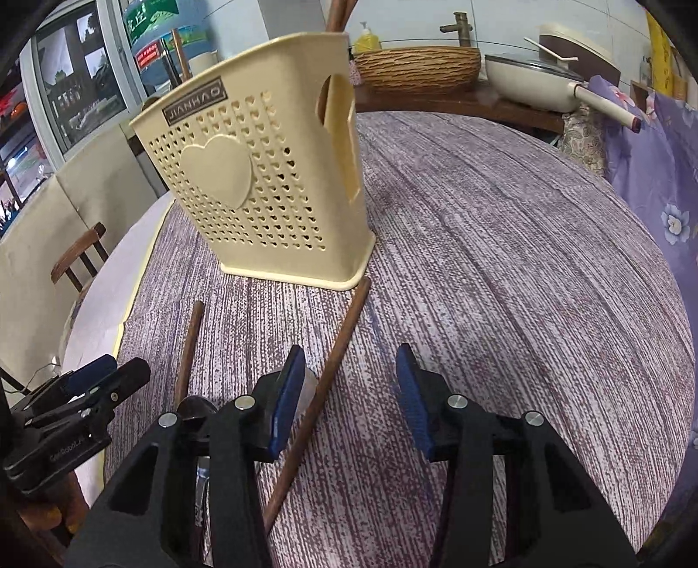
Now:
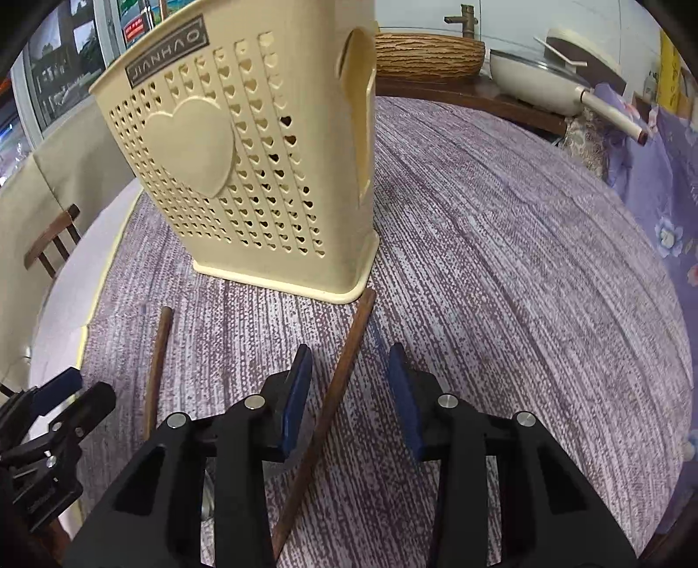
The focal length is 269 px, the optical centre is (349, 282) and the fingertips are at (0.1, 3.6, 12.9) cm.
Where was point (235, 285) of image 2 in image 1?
[257, 281]
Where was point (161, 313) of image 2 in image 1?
[193, 306]
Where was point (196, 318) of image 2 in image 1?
[224, 308]
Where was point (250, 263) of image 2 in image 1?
[268, 260]
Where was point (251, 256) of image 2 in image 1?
[269, 255]
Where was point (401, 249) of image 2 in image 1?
[394, 245]
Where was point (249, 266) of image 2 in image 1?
[267, 264]
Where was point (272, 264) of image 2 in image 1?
[286, 260]
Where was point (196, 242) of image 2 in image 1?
[224, 246]
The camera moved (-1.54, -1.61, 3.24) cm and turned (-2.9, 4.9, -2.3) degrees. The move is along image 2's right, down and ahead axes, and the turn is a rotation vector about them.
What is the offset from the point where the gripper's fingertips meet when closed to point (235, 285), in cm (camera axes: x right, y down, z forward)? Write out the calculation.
Match in image 1: (257, 281)
Lens distortion: small
Corrected for the turn = (257, 281) rotated by (2.9, -4.9, 2.3) degrees = (231, 263)
Disparity in y = 263 - 285 = -22 px
Pixels from centre = 263 - 282 = -19 px
Depth = (focal length * move down - pixels from centre * move ahead) / disparity = (269 * (-1.61) - (-19) * 3.24) / (-22) = (-433.09 - (-61.56)) / (-22) = -371.53 / (-22) = 16.9 cm
Right of the camera ~ -7.7 cm
Down from the camera ~ 0.3 cm
From the fingertips = (right, down, depth) - fingertips = (-7.7, 0.3, 16.9) - (0.1, 3.6, 12.9) = (-7.8, -3.3, 4.0) cm
Between the fingers? no
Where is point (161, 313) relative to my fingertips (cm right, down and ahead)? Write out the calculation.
Match in image 1: (193, 306)
Lens distortion: too large to triangulate
Depth by eye ~ 14.9 cm
Right of the camera ~ -12.8 cm
Down from the camera ~ 2.1 cm
From the fingertips = (right, down, depth) - fingertips = (-12.8, 2.1, 14.9) - (0.1, 3.6, 12.9) = (-12.9, -1.5, 2.0) cm
Between the fingers? no
